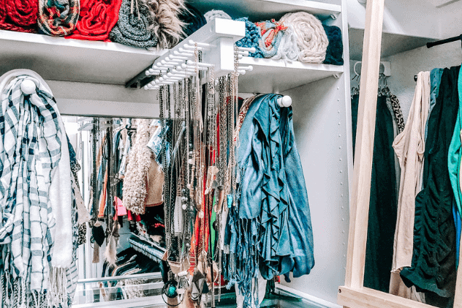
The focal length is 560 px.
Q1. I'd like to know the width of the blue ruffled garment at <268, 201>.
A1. 0.20 m

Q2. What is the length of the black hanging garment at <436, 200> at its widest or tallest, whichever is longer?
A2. 0.55 m

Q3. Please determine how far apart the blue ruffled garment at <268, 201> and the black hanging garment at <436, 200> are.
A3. 0.42 m

